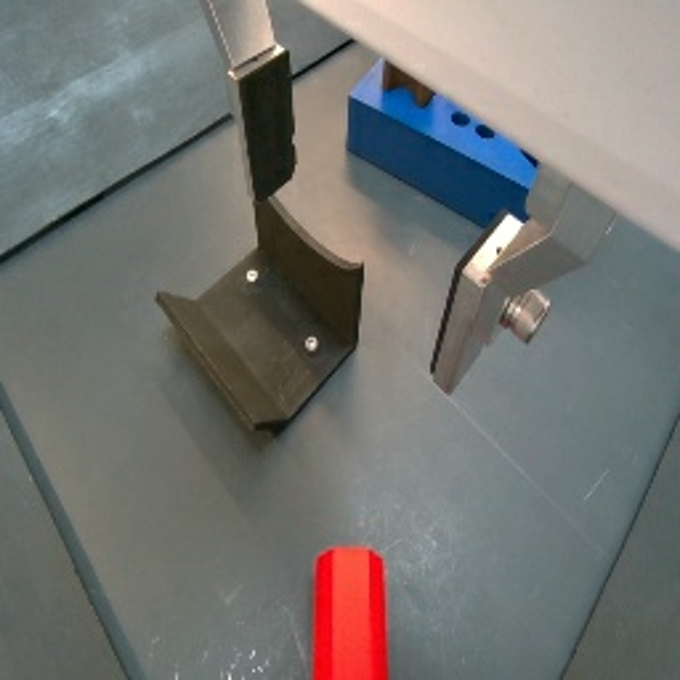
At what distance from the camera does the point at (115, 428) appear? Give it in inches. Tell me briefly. Estimated at 12.1 inches.
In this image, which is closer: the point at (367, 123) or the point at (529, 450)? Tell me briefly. The point at (529, 450), by the look of it.
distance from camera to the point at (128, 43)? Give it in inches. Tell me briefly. About 16.7 inches from the camera.
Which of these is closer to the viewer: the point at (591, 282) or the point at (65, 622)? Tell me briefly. The point at (65, 622) is closer.
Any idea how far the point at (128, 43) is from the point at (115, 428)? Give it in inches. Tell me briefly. 12.1 inches or so.
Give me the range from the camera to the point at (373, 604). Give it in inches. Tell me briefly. It's roughly 8.9 inches from the lens.
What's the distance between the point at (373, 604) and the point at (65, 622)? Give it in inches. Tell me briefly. About 6.8 inches.
